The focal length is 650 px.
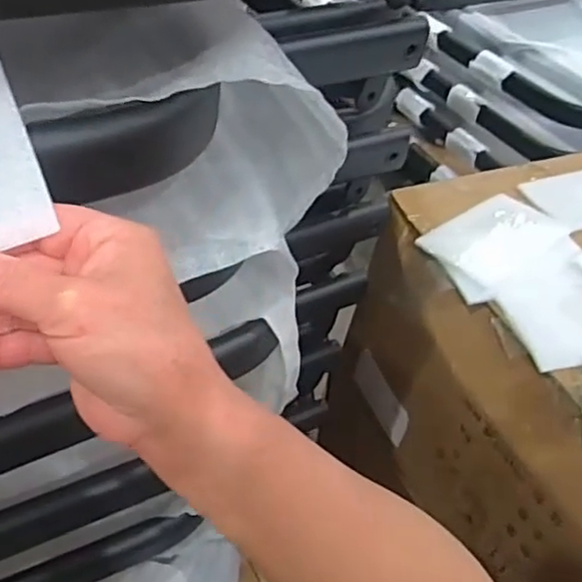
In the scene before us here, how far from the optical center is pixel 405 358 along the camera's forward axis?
0.680 meters

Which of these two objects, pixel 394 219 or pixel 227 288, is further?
pixel 394 219

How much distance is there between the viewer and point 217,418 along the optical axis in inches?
8.98

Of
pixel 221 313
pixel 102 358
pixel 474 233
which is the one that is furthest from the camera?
pixel 474 233

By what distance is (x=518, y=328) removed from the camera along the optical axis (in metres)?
0.551

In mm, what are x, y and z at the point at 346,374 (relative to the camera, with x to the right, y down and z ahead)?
(70, 112, 861)

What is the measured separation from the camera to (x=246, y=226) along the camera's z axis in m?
0.350

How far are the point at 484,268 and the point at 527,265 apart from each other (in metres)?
0.043

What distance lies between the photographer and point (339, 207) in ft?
1.938

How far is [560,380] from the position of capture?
53.8 cm

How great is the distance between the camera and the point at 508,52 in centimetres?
156.3

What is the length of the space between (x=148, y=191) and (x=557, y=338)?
1.198 ft

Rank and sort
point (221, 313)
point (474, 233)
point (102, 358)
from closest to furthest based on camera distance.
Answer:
1. point (102, 358)
2. point (221, 313)
3. point (474, 233)

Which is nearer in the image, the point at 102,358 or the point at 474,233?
the point at 102,358

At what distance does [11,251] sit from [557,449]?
445mm

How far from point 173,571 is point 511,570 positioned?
1.051ft

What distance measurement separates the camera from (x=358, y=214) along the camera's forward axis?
59.1 cm

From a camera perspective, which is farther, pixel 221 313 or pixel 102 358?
pixel 221 313

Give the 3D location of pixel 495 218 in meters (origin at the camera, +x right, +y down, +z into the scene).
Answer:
(0.194, -0.070, 0.652)

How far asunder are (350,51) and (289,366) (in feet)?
0.748

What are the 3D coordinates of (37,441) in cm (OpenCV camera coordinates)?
(-14.1, 8.4, 34.3)

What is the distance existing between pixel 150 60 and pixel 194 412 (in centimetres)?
19.2

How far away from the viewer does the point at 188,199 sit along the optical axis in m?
0.356
